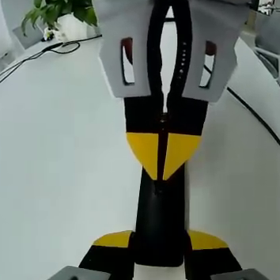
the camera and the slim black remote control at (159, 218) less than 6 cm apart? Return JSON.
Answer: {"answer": false}
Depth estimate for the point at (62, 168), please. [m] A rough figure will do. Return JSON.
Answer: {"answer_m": 0.18}
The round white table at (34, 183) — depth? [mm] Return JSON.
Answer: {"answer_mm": 168}
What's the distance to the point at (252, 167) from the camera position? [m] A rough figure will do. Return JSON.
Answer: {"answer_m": 0.15}
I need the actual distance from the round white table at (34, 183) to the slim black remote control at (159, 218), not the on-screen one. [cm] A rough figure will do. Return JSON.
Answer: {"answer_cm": 15}
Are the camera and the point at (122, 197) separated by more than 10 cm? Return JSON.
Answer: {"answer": true}
